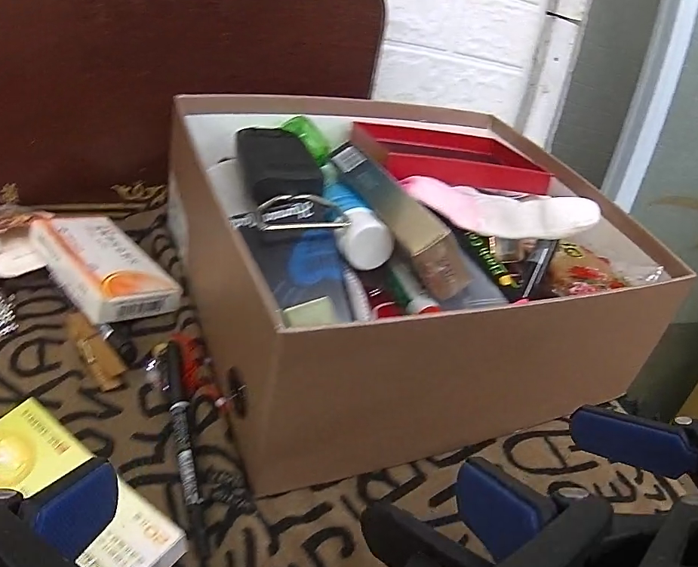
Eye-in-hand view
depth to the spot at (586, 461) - 33.2 centimeters
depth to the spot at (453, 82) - 55.6 centimeters
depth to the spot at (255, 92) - 44.9 centimeters
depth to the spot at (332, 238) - 31.0 centimeters
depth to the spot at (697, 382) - 110.5 centimeters
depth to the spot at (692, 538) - 7.7 centimeters
